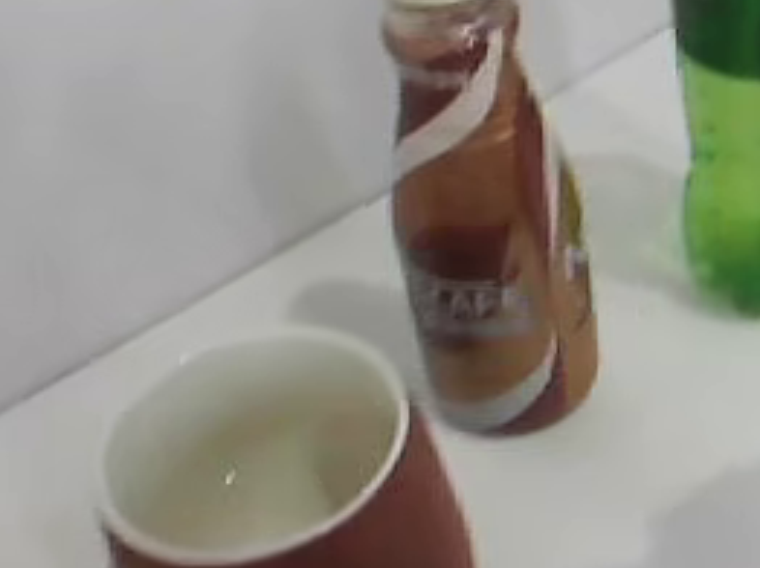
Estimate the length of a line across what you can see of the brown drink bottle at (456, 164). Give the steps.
Real span ≈ 4.7 cm
Edges: (394, 179), (558, 142)
Span in the image = √((558 - 394)² + (179 - 142)²) = 168 px
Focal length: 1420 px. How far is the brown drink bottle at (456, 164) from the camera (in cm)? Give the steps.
Distance from the camera = focal length × real span / span in the image = 1420 × 4.7 / 168 = 39.7 cm
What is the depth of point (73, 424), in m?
0.484
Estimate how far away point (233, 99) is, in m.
0.491
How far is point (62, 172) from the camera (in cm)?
46.5
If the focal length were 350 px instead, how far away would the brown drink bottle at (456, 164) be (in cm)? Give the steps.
Distance from the camera = focal length × real span / span in the image = 350 × 4.7 / 168 = 9.8 cm
